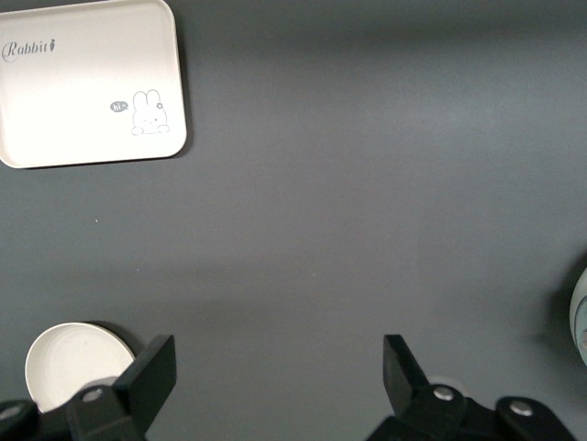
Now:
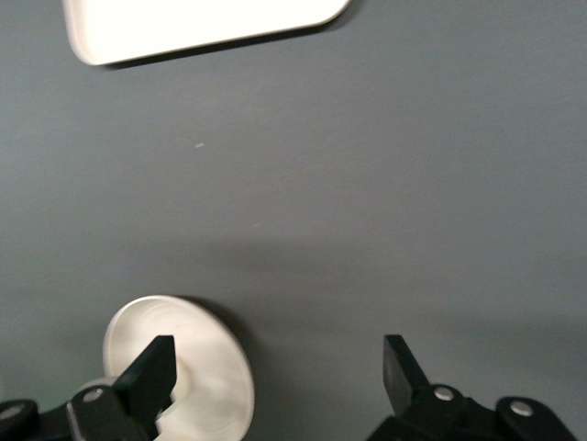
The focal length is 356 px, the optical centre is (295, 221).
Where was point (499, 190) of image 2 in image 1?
[269, 245]
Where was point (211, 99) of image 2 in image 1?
[102, 193]
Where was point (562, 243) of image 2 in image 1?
[301, 271]
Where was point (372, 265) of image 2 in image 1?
[209, 290]
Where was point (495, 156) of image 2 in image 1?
[265, 228]
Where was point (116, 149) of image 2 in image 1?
[31, 223]
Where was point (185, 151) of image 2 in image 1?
[85, 225]
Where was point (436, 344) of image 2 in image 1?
[248, 332]
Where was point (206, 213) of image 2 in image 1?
[102, 265]
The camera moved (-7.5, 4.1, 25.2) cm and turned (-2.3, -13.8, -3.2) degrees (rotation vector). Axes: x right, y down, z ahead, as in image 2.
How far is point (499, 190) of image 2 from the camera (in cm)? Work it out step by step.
Match in image 1: (269, 245)
Lens distortion: small
With the camera's turn undone = (269, 245) rotated by (2.3, 13.8, 3.2) degrees = (354, 232)
Parallax in x = 354 − 499 = -145 px
Pixels from centre = 354 − 295 = 59 px
Depth = (focal length × move right − pixels from centre × move ahead) ÷ parallax = (356 × (-7.5) − 59 × 25.2) ÷ (-145) = (-2670 − 1486.8) ÷ (-145) = -4156.8 ÷ (-145) = 28.7 cm
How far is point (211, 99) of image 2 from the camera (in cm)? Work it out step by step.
Match in image 1: (102, 193)
Lens distortion: small
With the camera's turn undone = (102, 193) rotated by (2.3, 13.8, 3.2) degrees = (203, 174)
Parallax in y = 174 − 99 = 75 px
Pixels from centre = 174 − 221 = -47 px
Depth = (focal length × move down − pixels from centre × move ahead) ÷ parallax = (356 × 4.1 − (-47) × 25.2) ÷ 75 = (1459.6 − (-1184.4)) ÷ 75 = 2644 ÷ 75 = 35.3 cm
